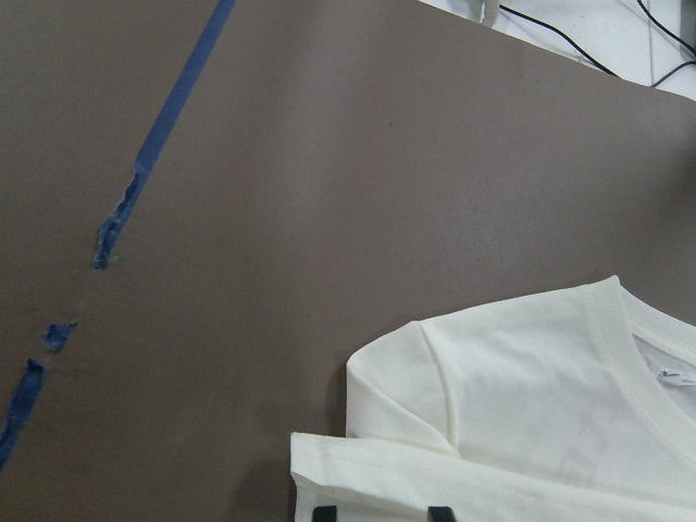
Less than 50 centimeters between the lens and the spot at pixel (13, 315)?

Yep.

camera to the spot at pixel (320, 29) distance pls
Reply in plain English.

The distance from the camera to the spot at pixel (320, 29) is 33.0 centimeters.

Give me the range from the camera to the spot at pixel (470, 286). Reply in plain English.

The depth of the spot at pixel (470, 286) is 28.1 centimeters.

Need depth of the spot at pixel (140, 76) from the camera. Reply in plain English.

The estimated depth of the spot at pixel (140, 76) from the camera is 28.5 centimeters.

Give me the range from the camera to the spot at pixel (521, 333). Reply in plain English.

The distance between the lens and the spot at pixel (521, 333) is 27.7 centimeters.

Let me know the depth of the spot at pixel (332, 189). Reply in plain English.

In camera coordinates, the spot at pixel (332, 189) has a depth of 28.5 centimeters.

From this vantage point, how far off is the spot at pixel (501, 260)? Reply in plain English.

Measured from the camera, the spot at pixel (501, 260) is 29.3 centimeters away.

